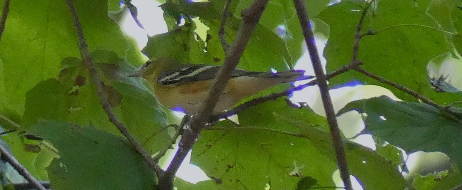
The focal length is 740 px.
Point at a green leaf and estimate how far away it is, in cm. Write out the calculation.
Location: (88, 105)
Opposite edges: (30, 89), (164, 115)
Size in pixels = √((164 − 30)² + (115 − 89)²) = 136 px
Real size ≈ 9.3 cm
Distance = focal length × real size ÷ size in pixels = 740 × 9.3 ÷ 136 = 50.6 cm
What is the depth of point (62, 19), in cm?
50.5
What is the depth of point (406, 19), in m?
0.487
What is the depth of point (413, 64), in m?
0.483
